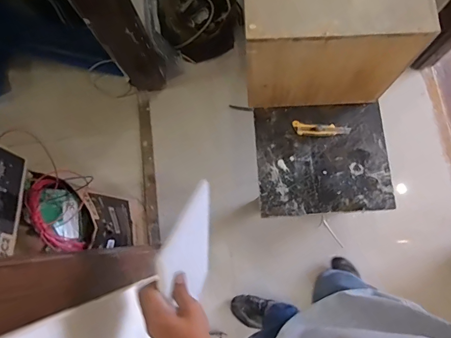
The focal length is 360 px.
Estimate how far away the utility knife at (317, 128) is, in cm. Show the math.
Opposite edges: (292, 126), (350, 132)
Actual span across the line of sight ≈ 18.0 cm
Span in the image = √((350 − 292)² + (132 − 126)²) = 58 px
Distance = focal length × actual span ÷ span in the image = 360 × 18.0 ÷ 58 = 111.7 cm
